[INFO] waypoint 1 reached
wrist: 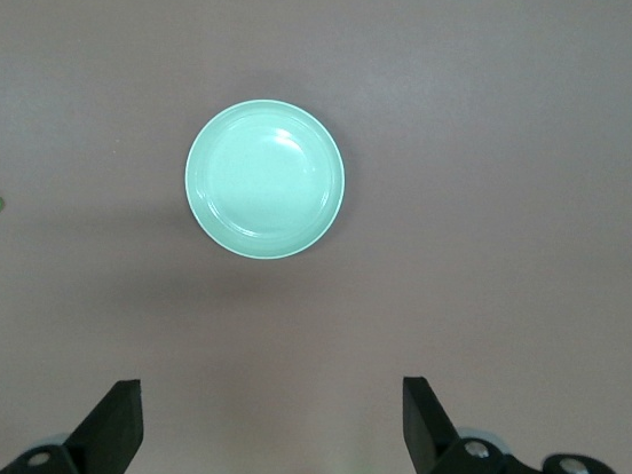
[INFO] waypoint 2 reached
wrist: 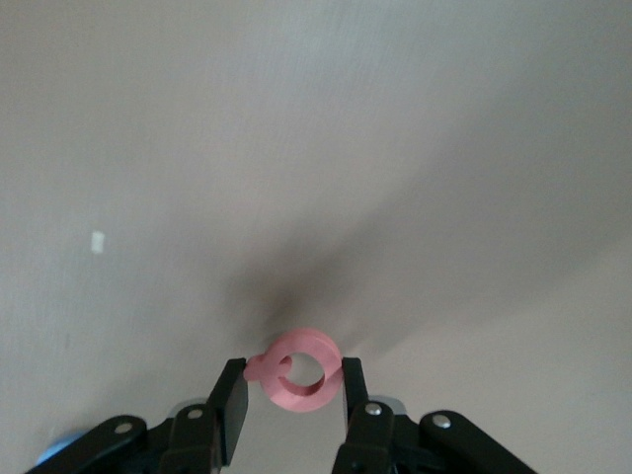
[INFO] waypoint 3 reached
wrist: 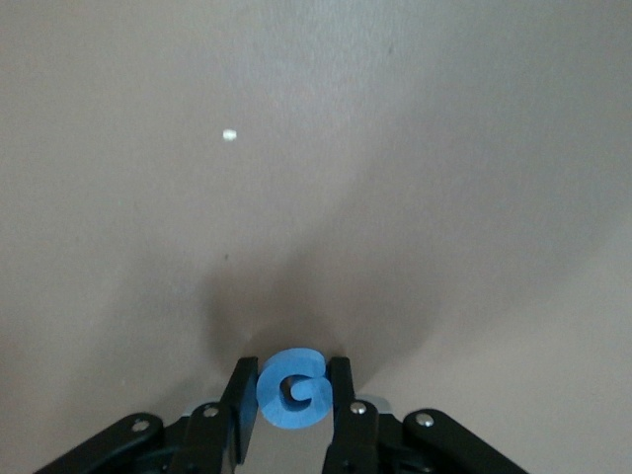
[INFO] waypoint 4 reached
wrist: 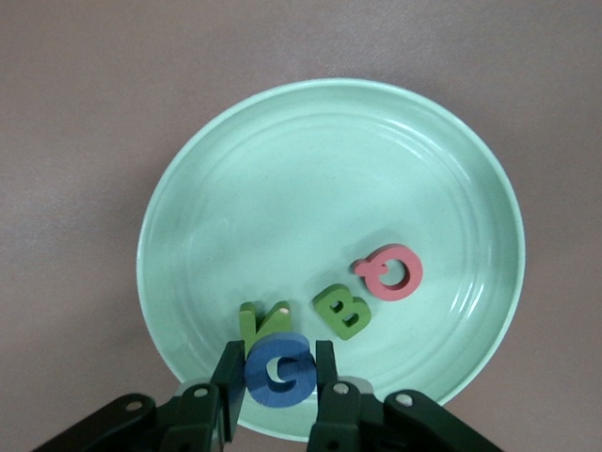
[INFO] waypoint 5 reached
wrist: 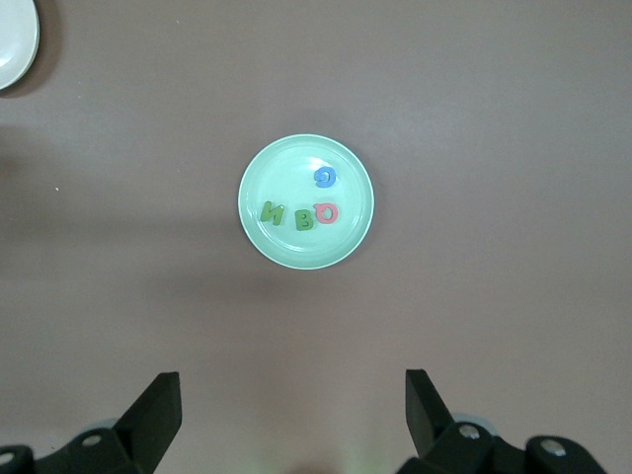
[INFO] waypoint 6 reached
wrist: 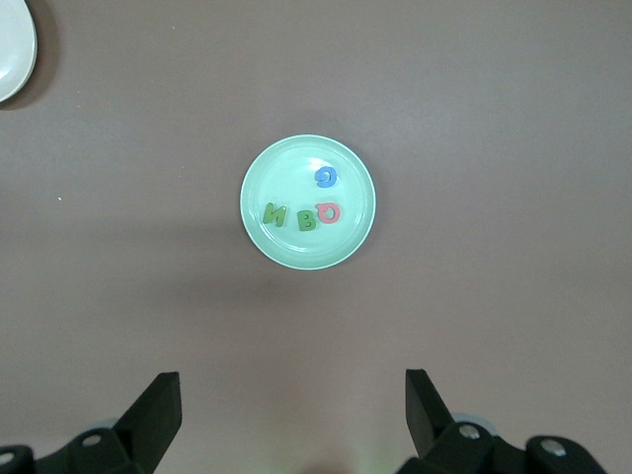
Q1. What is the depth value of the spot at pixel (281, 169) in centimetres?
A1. 57.1 cm

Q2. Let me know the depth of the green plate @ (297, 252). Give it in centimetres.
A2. 58.6 cm

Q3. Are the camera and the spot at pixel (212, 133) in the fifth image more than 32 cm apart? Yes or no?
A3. yes

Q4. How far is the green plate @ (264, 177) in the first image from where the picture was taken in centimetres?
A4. 56.6 cm

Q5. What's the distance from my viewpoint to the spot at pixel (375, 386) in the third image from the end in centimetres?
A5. 22.0 cm

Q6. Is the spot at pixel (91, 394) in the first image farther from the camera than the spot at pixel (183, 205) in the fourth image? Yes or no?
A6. yes

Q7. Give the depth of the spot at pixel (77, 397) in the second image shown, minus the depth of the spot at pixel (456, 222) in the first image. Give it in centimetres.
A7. -41.3 cm

